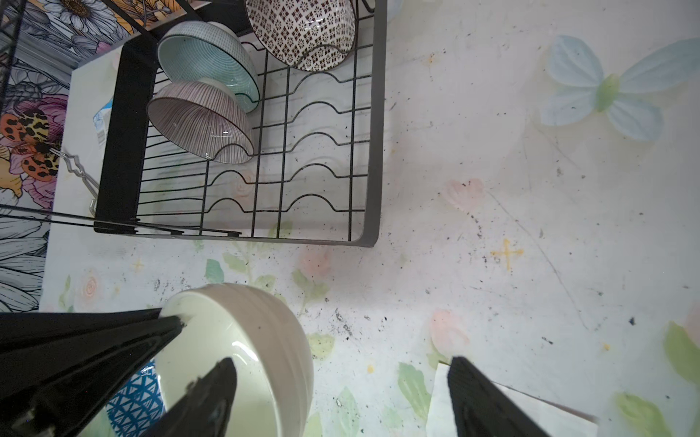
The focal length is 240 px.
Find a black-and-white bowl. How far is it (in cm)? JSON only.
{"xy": [303, 34], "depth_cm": 30.6}
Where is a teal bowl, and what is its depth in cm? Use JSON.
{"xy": [204, 53], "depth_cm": 29.9}
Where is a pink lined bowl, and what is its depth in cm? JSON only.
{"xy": [197, 120], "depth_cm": 32.3}
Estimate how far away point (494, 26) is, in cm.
25.3
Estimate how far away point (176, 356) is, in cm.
17.7
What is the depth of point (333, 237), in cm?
29.1
